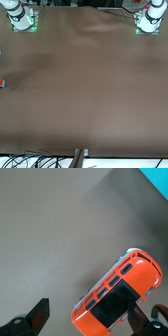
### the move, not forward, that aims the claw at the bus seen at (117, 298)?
3.2 centimeters to the right, then 1.0 centimeters up

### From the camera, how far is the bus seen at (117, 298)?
15.2 centimeters

